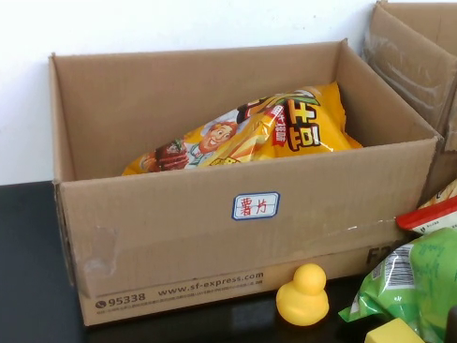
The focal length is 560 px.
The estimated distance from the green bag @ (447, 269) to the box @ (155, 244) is 232 millimetres.
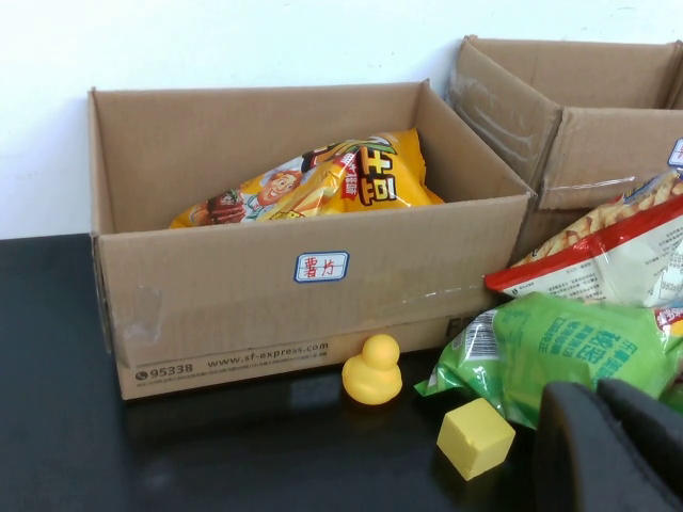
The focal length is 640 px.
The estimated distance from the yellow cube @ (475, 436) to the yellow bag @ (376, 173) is 228 millimetres.
